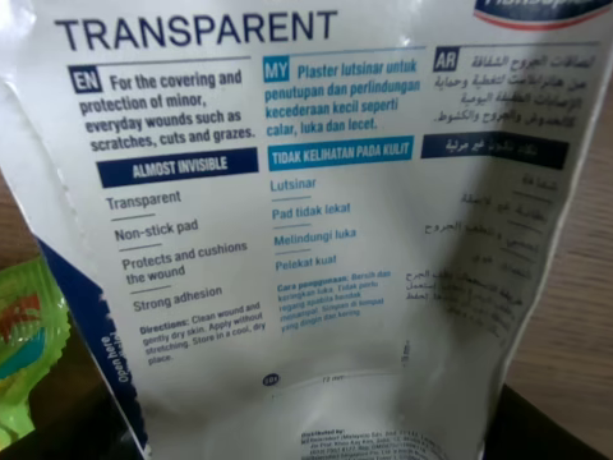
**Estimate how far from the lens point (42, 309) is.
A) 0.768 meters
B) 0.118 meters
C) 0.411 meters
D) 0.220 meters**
B

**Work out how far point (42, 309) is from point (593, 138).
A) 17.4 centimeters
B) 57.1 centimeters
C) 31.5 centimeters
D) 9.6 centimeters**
A

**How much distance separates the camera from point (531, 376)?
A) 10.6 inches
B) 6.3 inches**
B

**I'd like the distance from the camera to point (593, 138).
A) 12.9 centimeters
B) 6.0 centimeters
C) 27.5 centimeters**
A

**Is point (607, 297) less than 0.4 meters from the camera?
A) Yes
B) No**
A

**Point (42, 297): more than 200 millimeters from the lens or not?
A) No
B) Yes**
A

